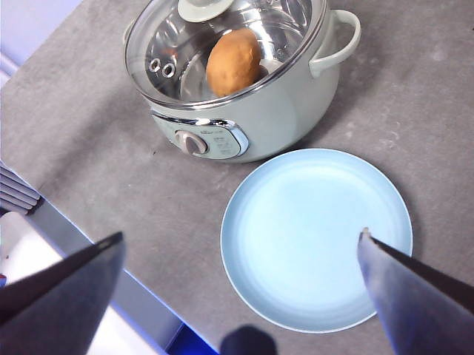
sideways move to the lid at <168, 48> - Left: 96 millimetres
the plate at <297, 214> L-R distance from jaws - Right: 64 millimetres
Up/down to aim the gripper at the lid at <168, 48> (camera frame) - Up
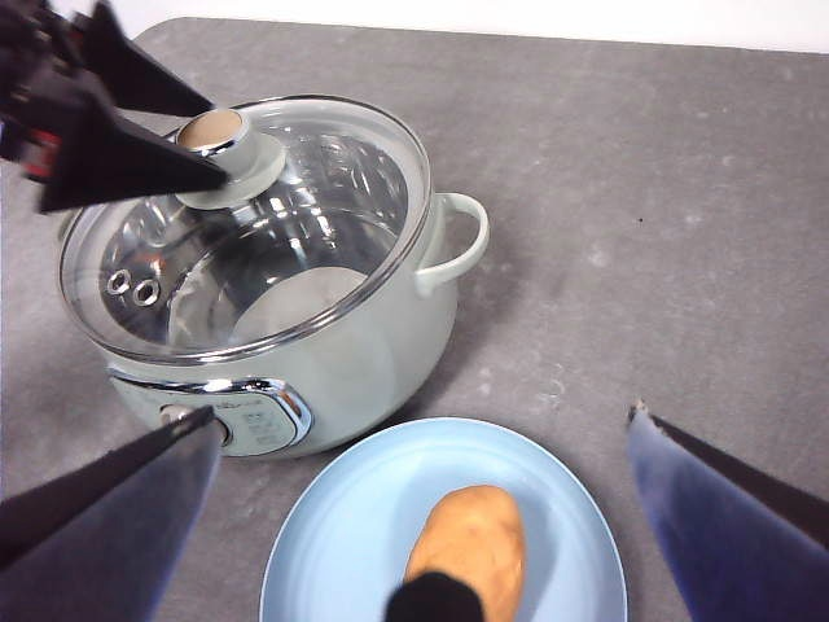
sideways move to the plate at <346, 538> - Left: 48 millimetres
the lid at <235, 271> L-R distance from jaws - Left: 151 millimetres
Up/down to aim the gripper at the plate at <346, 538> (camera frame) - Down
